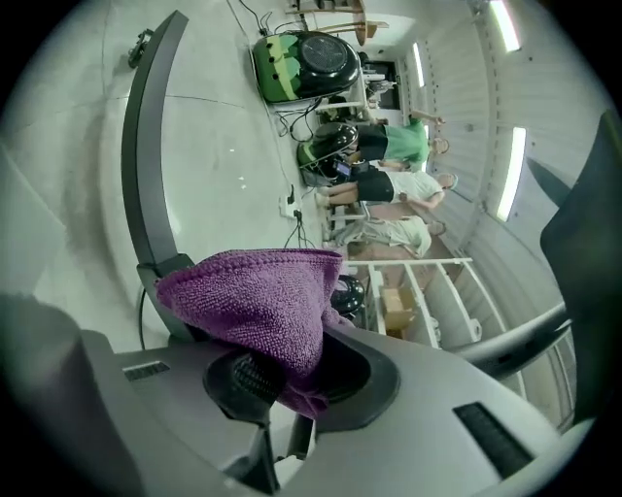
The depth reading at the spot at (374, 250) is 282.6 centimetres.
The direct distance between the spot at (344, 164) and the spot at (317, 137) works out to 27.3 centimetres.
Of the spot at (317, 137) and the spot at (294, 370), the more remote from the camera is the spot at (317, 137).
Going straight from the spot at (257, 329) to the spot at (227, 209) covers 35.9 centimetres.
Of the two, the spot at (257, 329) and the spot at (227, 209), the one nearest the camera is the spot at (257, 329).
